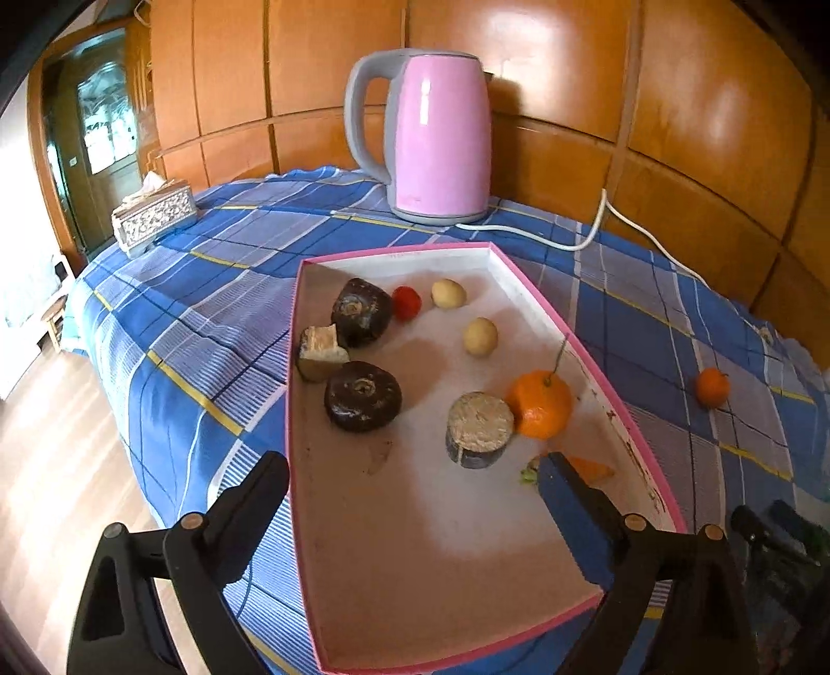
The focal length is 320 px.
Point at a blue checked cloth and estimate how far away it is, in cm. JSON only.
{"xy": [182, 331], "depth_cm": 24.7}
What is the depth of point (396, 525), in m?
0.146
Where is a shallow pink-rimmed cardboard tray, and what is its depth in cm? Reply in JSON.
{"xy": [428, 563], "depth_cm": 13.2}
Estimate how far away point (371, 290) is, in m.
0.222
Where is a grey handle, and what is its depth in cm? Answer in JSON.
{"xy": [356, 94], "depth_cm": 27.3}
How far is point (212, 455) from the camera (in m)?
0.172
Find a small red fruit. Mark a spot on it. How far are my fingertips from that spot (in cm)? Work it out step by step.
Where the fingertips would meet: pixel (411, 444), depth ~ 13.1 cm
Small red fruit: pixel (404, 298), depth ~ 24.1 cm
Ahead = object depth - fingertip depth = 24.1 - 13.1 = 11.0 cm
Right of the fingertips ~ -0.6 cm
Down from the fingertips ~ -8.3 cm
Straight-line distance = sqrt(ahead**2 + right**2 + down**2) = sqrt(11.0**2 + (-0.6)**2 + (-8.3)**2) = 13.8 cm
